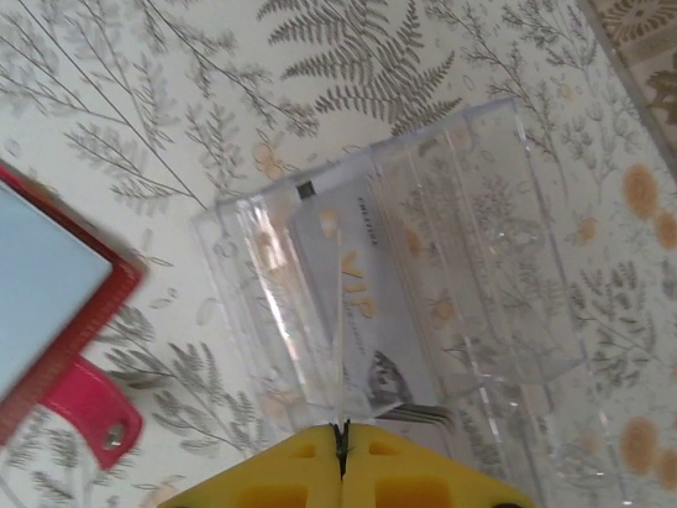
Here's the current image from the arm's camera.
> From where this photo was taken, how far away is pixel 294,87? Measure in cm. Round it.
24 cm
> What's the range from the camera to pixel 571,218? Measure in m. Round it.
0.32 m
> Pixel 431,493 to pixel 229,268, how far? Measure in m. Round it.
0.17 m
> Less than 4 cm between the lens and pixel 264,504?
nope
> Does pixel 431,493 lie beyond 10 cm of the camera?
nope
